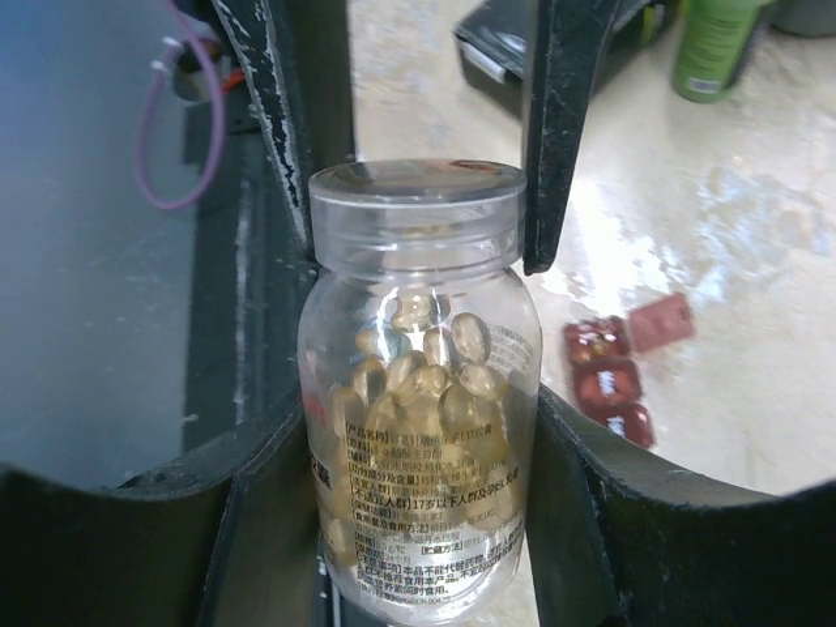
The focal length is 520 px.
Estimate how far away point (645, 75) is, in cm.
39.4
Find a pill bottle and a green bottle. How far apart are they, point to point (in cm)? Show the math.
Pill bottle: at (419, 327), depth ≈ 8.4 cm
Green bottle: at (724, 29), depth ≈ 31.4 cm
Gap across the image ≈ 25.9 cm
Depth gap = 31.4 − 8.4 = 23.0 cm
Straight-line distance = √(gap across the image² + depth gap²) = √(25.9² + 23.0²) = 34.6 cm
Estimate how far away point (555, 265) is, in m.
0.37
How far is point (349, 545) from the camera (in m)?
0.07
